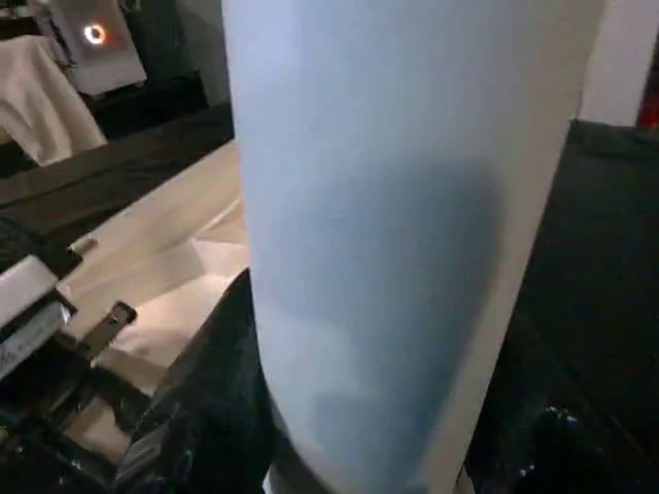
- In terms of distance to the camera, which is greater: point (x=497, y=448) or point (x=67, y=355)?
= point (x=67, y=355)
- What distance separates the leg @ (x=391, y=206) from point (x=330, y=427) (mm)?
= 39
- What's the range from the camera to the leg @ (x=391, y=206) (mm)?
= 48
- distance from camera to point (x=447, y=347) (mm)?
= 59
- Estimate the distance that separates point (x=386, y=339) and point (x=497, y=448). Use mm.
= 35
- For this photo, is point (x=330, y=427) or point (x=554, y=207) closer to the camera?
= point (x=330, y=427)
- From the camera, how far is point (x=525, y=456) (mm)?
= 65
